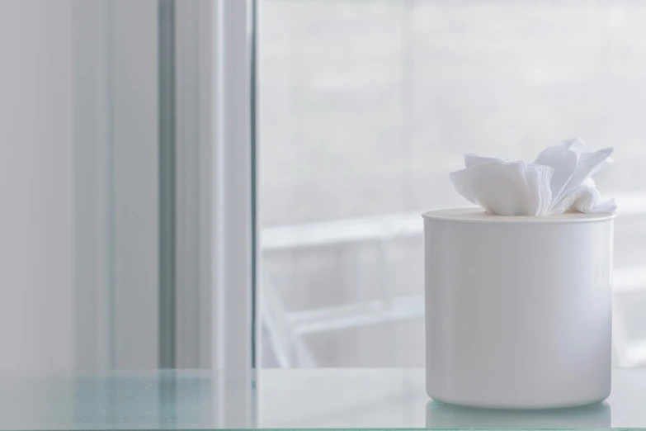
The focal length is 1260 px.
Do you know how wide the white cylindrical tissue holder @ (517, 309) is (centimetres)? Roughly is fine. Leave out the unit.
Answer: 13
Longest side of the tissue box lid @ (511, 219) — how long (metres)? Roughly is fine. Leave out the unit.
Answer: 0.14
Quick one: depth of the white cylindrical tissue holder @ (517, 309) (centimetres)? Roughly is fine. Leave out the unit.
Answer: 88
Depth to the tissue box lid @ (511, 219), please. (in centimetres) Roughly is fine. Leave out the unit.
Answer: 89
